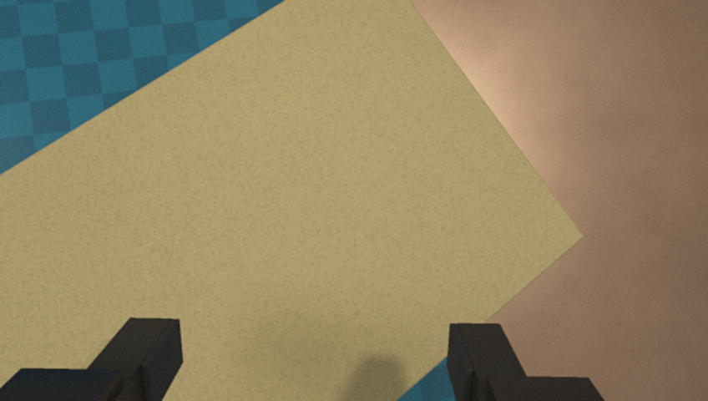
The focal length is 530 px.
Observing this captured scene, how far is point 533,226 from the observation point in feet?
0.63

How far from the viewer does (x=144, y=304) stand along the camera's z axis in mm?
164

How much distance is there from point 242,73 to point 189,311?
79 millimetres

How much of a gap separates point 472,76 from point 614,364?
5.93 inches

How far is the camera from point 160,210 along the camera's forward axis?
16.8cm

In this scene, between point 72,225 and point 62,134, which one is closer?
point 72,225

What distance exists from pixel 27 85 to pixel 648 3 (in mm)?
299

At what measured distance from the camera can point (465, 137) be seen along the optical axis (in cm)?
19.1

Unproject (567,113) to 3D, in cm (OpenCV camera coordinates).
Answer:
(10.5, -4.3, 26.1)

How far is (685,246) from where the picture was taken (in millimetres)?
263

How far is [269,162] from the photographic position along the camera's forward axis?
177mm

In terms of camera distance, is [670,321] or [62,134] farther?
[670,321]

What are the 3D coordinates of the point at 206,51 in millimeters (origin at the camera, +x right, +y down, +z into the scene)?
(-49, -50, 177)

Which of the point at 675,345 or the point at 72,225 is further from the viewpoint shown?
the point at 675,345

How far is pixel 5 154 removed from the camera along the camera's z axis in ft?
0.69

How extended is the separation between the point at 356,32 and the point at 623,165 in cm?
15.7

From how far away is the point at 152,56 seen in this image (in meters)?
0.23

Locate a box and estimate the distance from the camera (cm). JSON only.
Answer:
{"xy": [280, 214], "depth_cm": 17.5}
